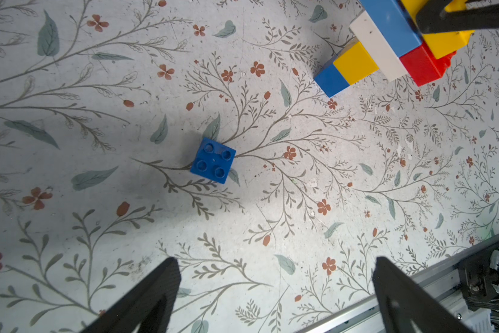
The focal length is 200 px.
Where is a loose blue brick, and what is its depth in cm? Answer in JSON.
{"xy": [214, 161], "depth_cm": 18.0}
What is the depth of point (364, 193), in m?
0.268
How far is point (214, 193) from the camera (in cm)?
19.7
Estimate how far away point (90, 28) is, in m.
0.171
